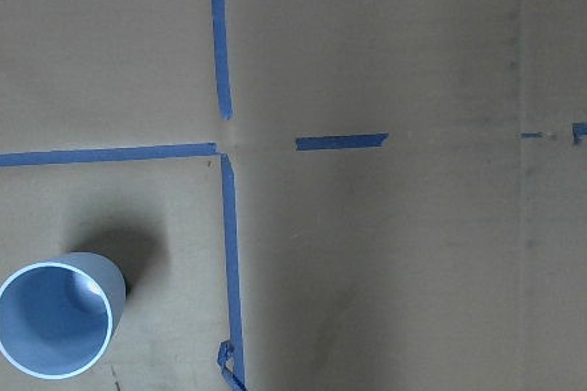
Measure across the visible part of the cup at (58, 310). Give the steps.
Physical size: about 8.2 cm
Edges: (58, 256), (58, 378)
Apparent size = 378 - 256 = 122 px
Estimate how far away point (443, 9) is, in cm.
47.8
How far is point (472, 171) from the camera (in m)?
0.49
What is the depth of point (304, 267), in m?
0.50
